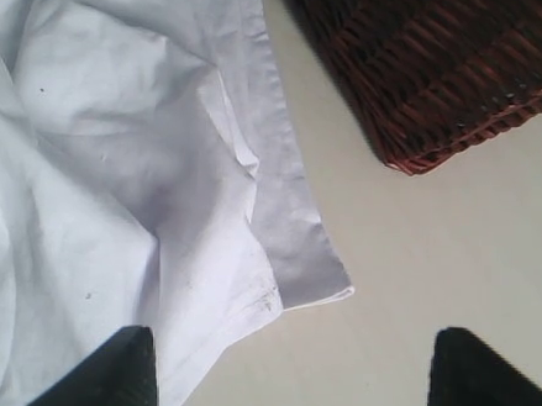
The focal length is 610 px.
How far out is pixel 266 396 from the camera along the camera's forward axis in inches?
16.11

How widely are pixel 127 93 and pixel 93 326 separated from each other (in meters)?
0.163

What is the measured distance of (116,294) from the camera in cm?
39.4

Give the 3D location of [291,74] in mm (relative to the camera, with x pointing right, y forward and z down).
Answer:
(17, 488, -103)

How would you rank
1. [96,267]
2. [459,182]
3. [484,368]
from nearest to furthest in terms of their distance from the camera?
1. [484,368]
2. [96,267]
3. [459,182]

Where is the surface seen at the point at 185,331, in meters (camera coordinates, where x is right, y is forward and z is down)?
(-0.056, 0.402, 0.084)

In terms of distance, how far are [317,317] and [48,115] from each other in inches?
9.06

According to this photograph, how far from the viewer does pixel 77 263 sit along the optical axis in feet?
1.271

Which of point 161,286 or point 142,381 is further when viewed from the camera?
point 161,286

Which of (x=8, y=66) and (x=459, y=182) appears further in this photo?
(x=459, y=182)

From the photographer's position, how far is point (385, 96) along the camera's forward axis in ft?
1.483

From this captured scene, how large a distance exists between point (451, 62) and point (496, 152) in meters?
0.186

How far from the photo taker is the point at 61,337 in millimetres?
374

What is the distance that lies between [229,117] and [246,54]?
5.8 cm

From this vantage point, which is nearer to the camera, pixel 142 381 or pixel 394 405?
pixel 142 381

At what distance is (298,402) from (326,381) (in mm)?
25

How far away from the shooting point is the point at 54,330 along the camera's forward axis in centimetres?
37.4

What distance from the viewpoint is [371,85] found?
0.460 m

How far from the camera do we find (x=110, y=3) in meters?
0.447

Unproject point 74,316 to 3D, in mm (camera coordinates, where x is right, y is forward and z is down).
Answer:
(-120, 381, 70)

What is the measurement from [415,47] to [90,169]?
0.755 ft

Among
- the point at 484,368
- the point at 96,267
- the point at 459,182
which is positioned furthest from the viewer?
the point at 459,182

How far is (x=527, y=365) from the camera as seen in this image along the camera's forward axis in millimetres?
482
